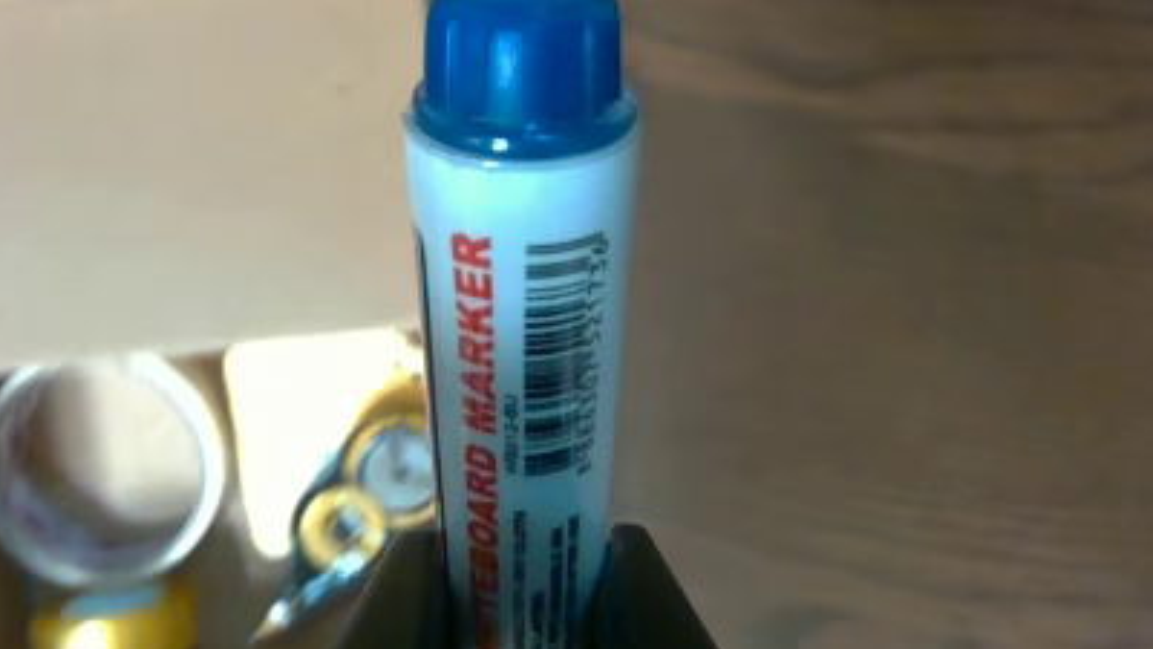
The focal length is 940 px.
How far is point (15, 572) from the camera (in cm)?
35.6
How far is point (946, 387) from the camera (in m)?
0.361
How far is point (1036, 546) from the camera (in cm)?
36.6
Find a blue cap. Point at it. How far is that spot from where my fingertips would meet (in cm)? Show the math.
Where the fingertips would meet: at (511, 601), depth ≈ 9.5 cm
Blue cap: at (517, 99), depth ≈ 5.6 cm
Forward = object depth - fingertip depth = 5.6 - 9.5 = -3.9 cm
Right of the fingertips ≈ 0.0 cm
Down from the fingertips ≈ -4.4 cm
Distance = sqrt(forward^2 + right^2 + down^2) = sqrt((-3.9)^2 + 0.0^2 + (-4.4)^2) = 5.9 cm
